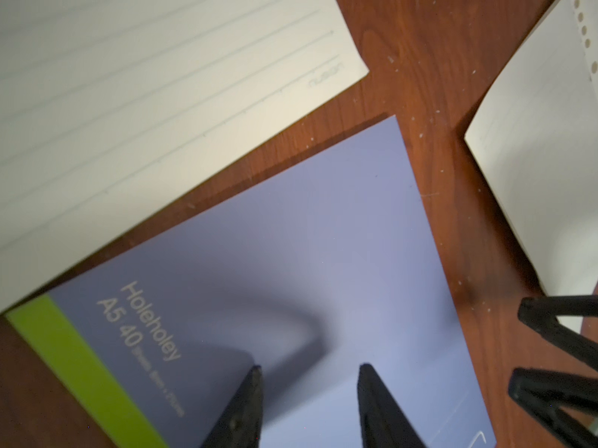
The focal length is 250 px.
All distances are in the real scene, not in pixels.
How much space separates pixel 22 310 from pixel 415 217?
0.148 metres

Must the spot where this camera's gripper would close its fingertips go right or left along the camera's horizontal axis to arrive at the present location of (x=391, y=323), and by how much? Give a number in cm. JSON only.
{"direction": "right", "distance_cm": 4.1}

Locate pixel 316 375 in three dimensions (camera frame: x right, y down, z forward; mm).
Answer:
(8, 62, 109)

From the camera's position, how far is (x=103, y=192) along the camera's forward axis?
0.261 ft

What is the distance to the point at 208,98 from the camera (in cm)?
8.8

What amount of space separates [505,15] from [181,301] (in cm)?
22.5

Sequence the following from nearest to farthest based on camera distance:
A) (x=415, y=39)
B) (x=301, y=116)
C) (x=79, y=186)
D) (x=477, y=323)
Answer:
1. (x=79, y=186)
2. (x=301, y=116)
3. (x=415, y=39)
4. (x=477, y=323)

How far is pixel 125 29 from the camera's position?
8.0 centimetres

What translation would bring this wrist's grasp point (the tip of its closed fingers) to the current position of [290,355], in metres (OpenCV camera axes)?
(-0.009, -0.001, 0.010)

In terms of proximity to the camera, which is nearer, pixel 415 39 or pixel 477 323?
pixel 415 39

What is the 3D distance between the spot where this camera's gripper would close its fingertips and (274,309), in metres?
0.026

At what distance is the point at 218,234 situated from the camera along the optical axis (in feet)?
0.300

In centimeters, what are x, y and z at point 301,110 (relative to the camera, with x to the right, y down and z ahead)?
(0.1, -4.2, 10.0)

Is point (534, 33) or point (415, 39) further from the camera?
point (534, 33)

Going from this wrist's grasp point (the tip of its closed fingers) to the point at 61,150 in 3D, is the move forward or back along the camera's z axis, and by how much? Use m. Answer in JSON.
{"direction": "back", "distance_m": 0.018}

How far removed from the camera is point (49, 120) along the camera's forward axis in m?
0.075

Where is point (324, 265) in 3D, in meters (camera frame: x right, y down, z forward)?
(0.011, 0.017, 0.108)

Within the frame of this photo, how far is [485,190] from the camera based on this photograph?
0.479ft

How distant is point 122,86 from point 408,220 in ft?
0.403

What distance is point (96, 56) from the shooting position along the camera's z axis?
7.8 centimetres

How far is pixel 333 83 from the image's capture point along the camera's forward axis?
0.345ft

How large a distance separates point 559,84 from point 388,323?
0.657ft

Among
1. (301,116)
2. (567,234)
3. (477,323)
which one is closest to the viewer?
(301,116)

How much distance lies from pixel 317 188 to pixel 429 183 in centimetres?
6.7

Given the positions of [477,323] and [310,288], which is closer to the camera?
[310,288]

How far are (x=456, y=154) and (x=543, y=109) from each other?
3.51 inches

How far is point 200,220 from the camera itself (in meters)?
0.089
